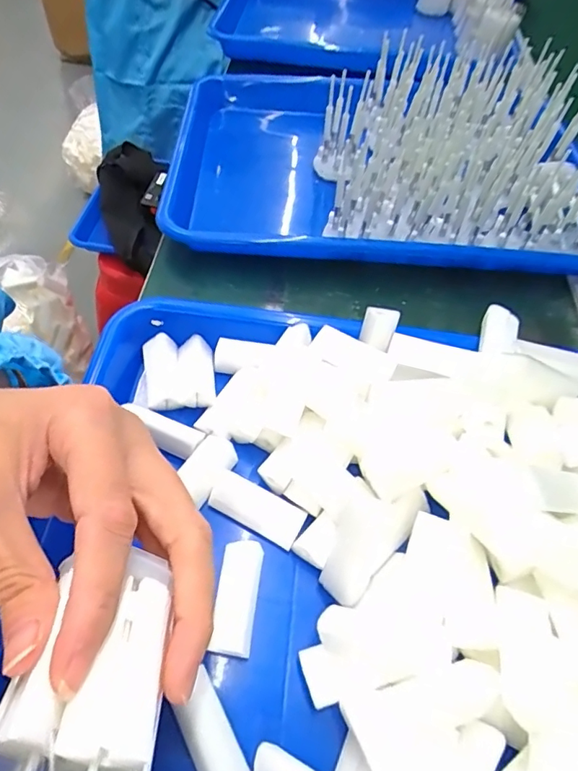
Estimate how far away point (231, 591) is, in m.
0.212
